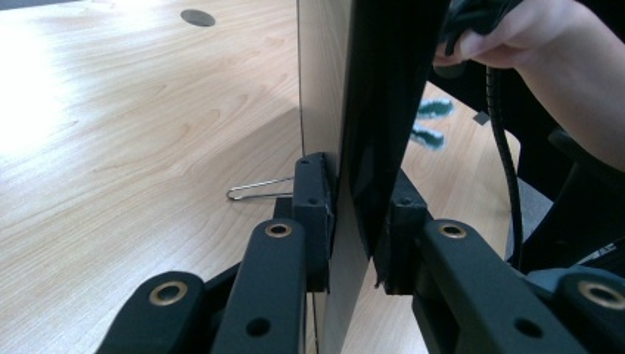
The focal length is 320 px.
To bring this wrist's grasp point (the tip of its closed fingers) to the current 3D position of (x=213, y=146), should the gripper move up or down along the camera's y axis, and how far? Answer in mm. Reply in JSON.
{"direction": "up", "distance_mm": 32}

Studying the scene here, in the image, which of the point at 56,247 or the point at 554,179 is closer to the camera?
the point at 56,247

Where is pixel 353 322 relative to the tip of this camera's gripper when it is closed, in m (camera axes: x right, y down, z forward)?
(0.022, 0.113, 0.141)

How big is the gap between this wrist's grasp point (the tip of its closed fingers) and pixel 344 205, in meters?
0.033

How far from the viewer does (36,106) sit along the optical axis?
0.284 meters

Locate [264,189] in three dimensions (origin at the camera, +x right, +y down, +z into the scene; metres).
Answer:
(-0.046, 0.012, 0.307)

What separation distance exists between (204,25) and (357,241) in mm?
479

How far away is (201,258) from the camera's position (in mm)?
245

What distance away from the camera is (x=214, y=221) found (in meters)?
0.268

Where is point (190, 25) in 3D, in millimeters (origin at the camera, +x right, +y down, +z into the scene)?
(-173, -215, 453)

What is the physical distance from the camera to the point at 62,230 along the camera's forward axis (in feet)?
0.741

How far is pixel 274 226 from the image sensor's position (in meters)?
0.076

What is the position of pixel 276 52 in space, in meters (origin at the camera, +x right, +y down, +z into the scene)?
(-0.054, -0.187, 0.480)

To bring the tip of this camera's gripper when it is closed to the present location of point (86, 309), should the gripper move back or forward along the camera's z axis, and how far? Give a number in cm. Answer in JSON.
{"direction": "forward", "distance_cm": 8.9}

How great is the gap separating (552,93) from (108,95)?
1.378 ft

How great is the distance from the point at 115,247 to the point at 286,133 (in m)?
0.206

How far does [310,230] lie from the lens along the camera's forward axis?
8.0 cm

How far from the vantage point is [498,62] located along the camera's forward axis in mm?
248

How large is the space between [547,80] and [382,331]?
0.252 meters

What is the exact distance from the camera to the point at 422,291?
0.247 feet

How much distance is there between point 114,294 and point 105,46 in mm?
297

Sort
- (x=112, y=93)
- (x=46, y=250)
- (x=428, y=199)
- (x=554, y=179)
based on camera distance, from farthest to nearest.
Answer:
(x=554, y=179), (x=428, y=199), (x=112, y=93), (x=46, y=250)

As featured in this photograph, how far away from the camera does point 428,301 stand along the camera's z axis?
0.240 feet

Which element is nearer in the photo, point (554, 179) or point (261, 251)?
point (261, 251)

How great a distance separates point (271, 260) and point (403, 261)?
3.5 cm

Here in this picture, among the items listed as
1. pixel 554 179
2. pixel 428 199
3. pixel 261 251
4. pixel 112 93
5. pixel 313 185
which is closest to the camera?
pixel 261 251
